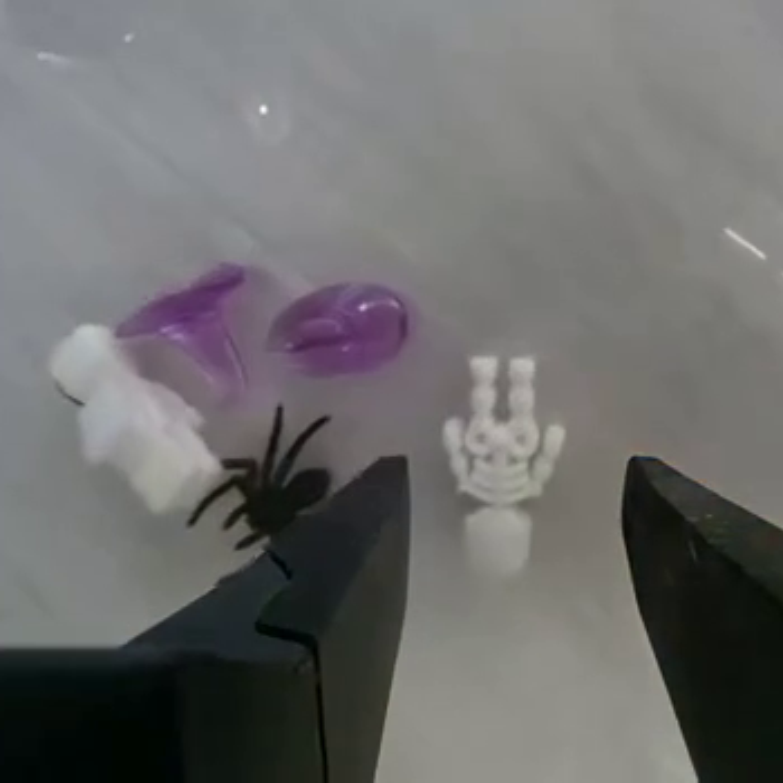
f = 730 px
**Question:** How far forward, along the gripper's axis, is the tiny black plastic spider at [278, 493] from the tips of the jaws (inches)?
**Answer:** Around 0.6 inches.

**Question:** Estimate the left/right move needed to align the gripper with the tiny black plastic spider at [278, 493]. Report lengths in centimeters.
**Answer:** Left by 4.3 centimeters.

